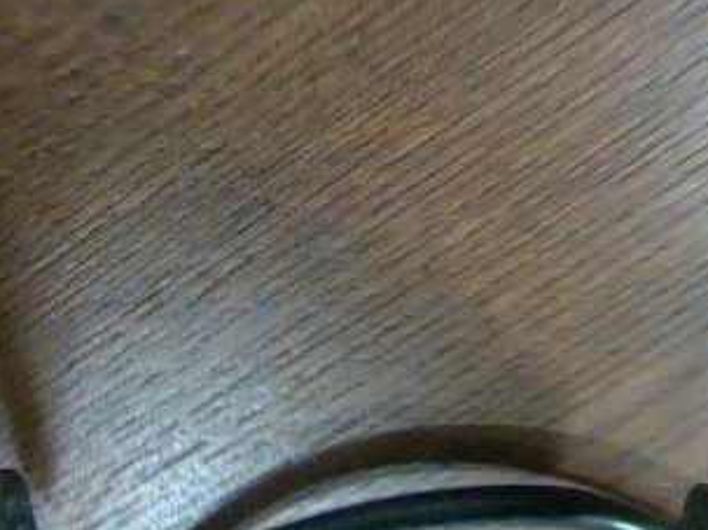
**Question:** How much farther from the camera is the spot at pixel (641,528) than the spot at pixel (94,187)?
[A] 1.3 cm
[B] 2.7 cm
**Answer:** [B]

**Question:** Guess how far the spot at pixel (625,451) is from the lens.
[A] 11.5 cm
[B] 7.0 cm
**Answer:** [A]

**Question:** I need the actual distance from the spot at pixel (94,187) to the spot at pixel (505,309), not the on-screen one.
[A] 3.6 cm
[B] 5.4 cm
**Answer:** [B]

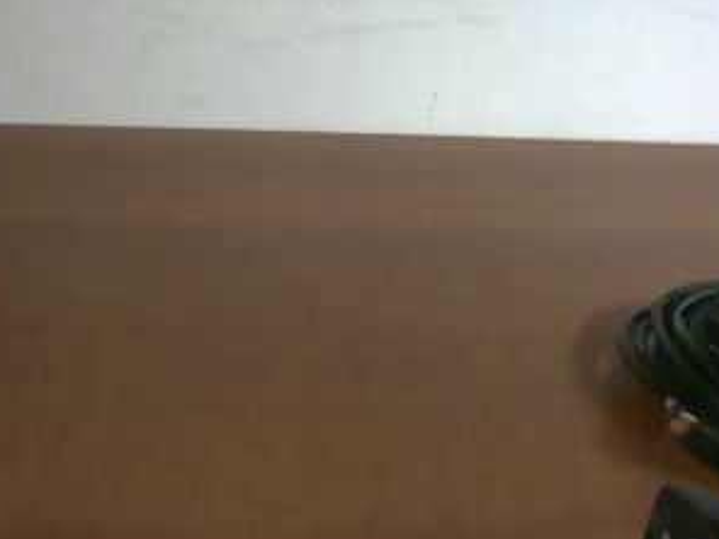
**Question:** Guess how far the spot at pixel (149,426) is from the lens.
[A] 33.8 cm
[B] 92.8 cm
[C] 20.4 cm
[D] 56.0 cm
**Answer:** [A]

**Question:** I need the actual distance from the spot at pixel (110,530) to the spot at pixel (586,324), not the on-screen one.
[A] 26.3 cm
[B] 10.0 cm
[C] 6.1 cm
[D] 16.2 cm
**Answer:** [A]

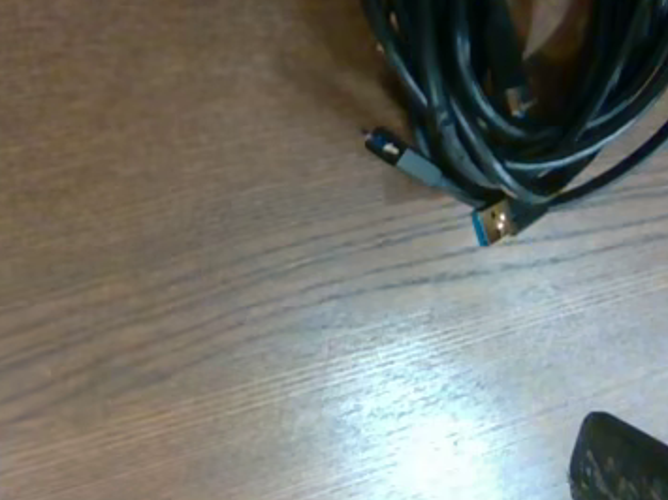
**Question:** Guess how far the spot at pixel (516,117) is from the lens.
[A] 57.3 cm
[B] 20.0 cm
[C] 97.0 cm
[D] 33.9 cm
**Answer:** [B]

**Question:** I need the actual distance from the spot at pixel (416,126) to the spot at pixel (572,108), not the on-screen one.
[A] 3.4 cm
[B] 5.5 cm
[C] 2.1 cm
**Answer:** [B]

